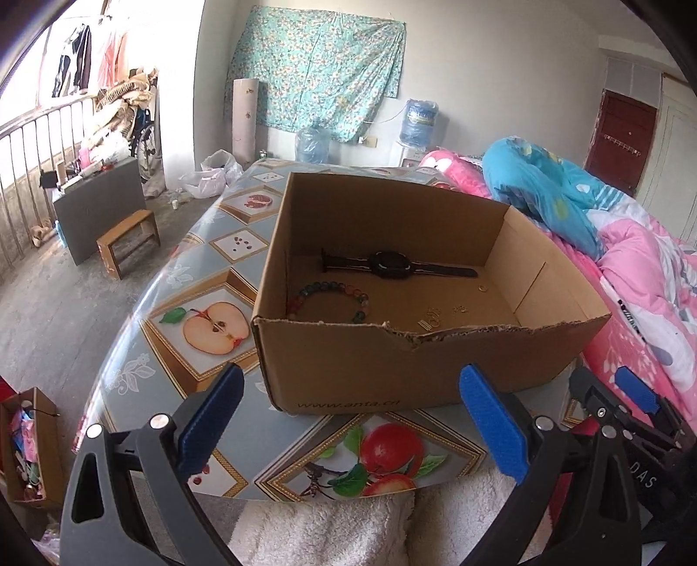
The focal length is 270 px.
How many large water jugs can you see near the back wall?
I can see two large water jugs near the back wall.
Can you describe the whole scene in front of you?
I'm facing an open cardboard box with a black watch, a beaded bracelet and a few tiny items inside, set on a table with a fruit-patterned cover. Pink and blue bedding is heaped on the right, and blue water jugs stand near a flowered cloth on the back wall. On the left is a bright area with a railing, a pile of clothes and a small wooden stool.
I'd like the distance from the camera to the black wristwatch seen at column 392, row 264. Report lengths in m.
Roughly 0.332 meters.
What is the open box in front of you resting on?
It is resting on a table with a shiny grey cover printed with pictures of fruit.
